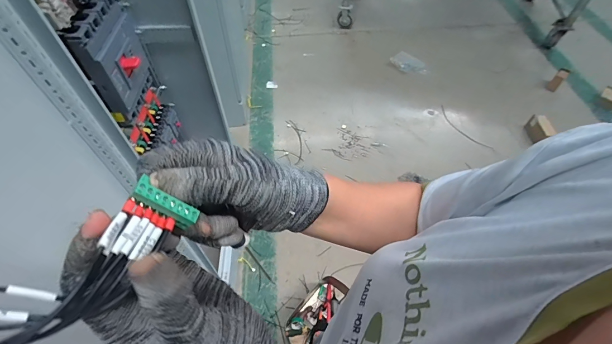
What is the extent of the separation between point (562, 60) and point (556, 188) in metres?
2.65

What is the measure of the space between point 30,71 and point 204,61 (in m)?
0.88

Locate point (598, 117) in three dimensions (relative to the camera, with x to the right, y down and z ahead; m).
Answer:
(1.861, -0.346, 2.028)

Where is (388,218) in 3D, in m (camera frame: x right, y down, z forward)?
(0.086, 0.048, 0.332)

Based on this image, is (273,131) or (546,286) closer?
(546,286)

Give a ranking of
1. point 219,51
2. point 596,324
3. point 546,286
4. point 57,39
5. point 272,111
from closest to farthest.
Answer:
point 596,324, point 546,286, point 57,39, point 219,51, point 272,111

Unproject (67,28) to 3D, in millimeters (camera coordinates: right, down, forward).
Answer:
(-464, -279, 621)

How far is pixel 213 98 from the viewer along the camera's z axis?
1.29m

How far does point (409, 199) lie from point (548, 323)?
0.20 meters

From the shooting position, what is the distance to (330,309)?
1.26 m

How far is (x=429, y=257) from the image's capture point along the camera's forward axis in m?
0.25

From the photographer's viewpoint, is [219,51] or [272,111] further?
[272,111]

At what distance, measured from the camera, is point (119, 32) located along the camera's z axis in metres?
0.74

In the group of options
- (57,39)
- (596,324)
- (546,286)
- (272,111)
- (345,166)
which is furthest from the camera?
(272,111)

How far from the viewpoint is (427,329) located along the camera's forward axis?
0.705ft

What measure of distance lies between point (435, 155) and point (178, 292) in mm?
1842

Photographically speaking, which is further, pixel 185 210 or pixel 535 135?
pixel 535 135

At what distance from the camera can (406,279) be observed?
0.25 m

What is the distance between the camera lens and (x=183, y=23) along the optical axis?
105.4cm

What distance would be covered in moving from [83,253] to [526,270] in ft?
0.84

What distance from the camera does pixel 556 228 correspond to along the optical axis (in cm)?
19.3

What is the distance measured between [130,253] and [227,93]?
161.7cm

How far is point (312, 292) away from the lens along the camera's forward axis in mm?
1345
